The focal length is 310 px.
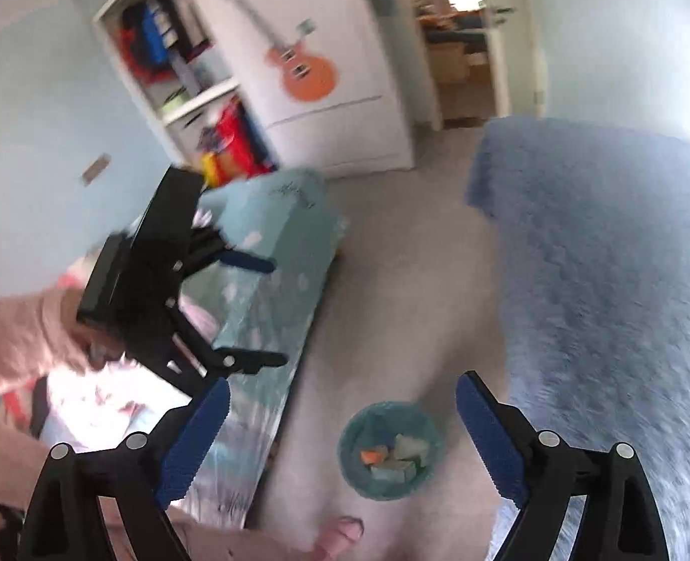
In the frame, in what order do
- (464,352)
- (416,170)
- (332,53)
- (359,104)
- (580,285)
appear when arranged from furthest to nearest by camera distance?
(416,170) → (359,104) → (332,53) → (464,352) → (580,285)

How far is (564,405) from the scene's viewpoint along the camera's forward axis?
0.163m

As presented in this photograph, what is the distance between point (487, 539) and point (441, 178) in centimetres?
165.4

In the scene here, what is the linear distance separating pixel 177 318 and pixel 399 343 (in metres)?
0.928

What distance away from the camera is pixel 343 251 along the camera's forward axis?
1438mm

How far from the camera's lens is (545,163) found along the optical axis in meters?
0.327

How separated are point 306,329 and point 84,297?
3.079 ft

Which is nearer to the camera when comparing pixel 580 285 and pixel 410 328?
pixel 580 285

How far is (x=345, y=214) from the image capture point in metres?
1.624

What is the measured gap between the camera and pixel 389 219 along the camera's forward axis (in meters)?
1.486

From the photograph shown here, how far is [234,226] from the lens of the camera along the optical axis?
3.511 feet

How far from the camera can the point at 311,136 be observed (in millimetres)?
1748

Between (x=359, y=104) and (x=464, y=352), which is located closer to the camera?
(x=464, y=352)

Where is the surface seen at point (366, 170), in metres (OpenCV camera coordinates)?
(0.133, -0.700, 1.862)

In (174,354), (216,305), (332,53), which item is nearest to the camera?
(174,354)

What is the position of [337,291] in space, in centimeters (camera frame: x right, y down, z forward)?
(-3.1, 4.4, 129.0)

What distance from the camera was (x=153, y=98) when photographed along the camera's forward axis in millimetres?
1655

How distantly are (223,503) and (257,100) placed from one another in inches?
77.26

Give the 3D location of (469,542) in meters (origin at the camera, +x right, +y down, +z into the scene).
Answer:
(0.344, 0.708, 0.555)

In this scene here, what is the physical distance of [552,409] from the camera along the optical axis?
0.547 feet

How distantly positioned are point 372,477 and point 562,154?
0.787 metres

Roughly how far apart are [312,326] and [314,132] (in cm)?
120.1

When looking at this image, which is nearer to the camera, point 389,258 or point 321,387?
point 321,387
